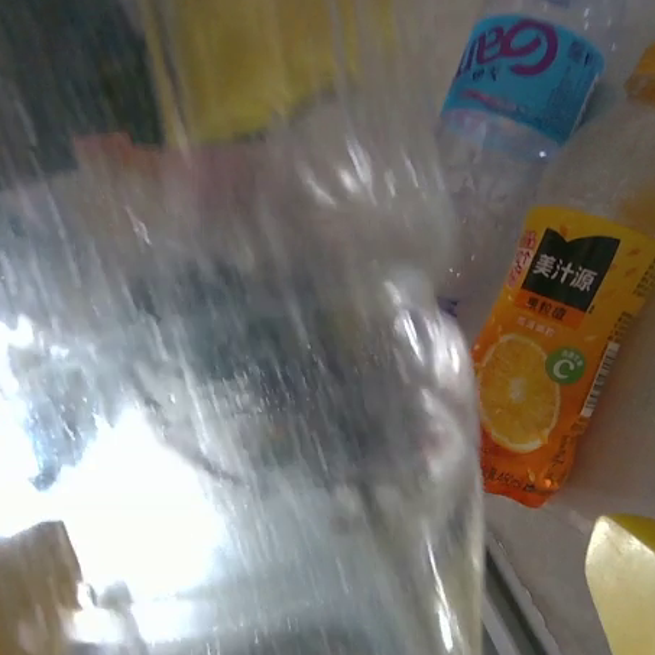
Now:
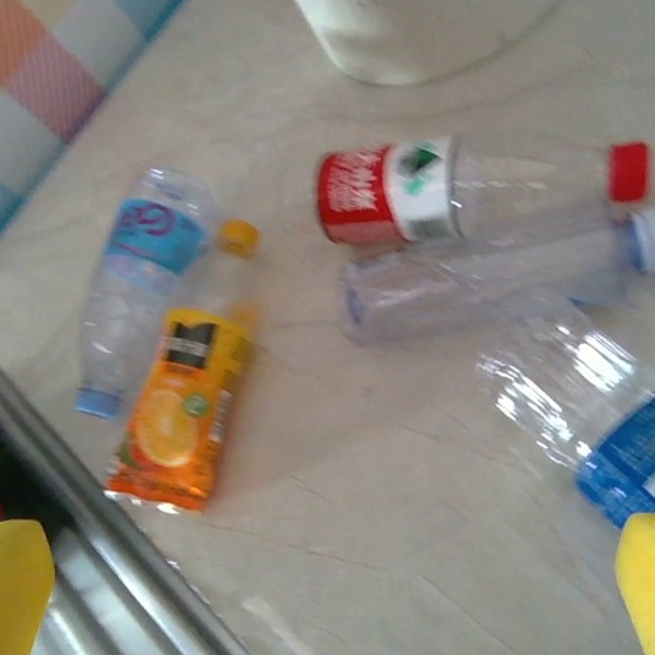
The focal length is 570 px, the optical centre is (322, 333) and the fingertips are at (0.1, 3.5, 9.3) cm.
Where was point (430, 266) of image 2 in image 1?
out of view
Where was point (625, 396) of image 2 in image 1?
out of view
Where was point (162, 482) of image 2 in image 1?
[504, 471]
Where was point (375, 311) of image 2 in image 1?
out of view
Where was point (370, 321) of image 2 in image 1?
out of view
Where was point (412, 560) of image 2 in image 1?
out of view
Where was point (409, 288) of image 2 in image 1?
out of view
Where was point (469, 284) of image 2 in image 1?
out of view
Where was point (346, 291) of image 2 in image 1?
out of view
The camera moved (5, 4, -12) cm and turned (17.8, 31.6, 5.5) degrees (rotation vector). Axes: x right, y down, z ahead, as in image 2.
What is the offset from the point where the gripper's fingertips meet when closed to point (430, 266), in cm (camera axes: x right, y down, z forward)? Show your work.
Same point in image 1: out of view, so can't triangulate
Depth by eye ~ 31.7 cm
Right of the camera = (x - centre x) * depth / focal length = (430 - 322) * 31.7 / 570 = 6.0 cm
Down from the camera = (y - centre y) * depth / focal length = (266 - 333) * 31.7 / 570 = -3.7 cm
Offset = (right, down, depth) - fingertips = (6.0, -3.7, 31.7) - (0.1, 3.5, 9.3) = (5.9, -7.2, 22.4) cm
Is that point where the fingertips would close? no
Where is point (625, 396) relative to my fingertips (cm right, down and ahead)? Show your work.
Same point in image 1: out of view, so can't triangulate
Depth by eye ~ 28.3 cm
Right of the camera ~ 15.2 cm
Down from the camera ~ 3.2 cm
Offset = (right, down, depth) - fingertips = (15.2, 3.2, 28.3) - (0.1, 3.5, 9.3) = (15.1, -0.3, 19.0) cm
Is that point where the fingertips would close? no
